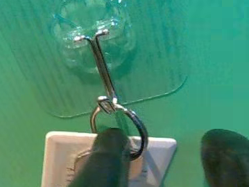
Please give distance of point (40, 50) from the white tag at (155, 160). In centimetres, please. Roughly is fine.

6 centimetres.

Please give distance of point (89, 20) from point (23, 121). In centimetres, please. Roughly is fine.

5 centimetres.

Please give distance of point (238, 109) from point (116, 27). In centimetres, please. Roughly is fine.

6 centimetres.

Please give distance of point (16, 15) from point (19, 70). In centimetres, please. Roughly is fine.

2 centimetres.

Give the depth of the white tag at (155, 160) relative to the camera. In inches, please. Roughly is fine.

5 inches.

